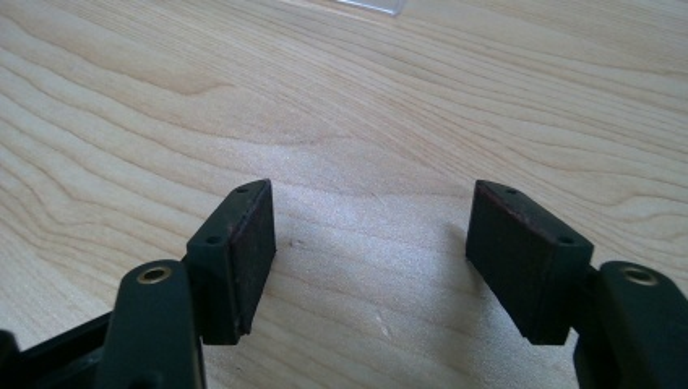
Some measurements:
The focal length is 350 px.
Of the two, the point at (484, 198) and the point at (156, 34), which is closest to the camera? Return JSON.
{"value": "point at (484, 198)"}

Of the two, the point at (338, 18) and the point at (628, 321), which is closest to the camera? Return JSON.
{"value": "point at (628, 321)"}

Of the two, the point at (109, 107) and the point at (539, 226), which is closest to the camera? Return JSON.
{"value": "point at (539, 226)"}

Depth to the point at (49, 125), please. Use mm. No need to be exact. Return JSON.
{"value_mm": 131}

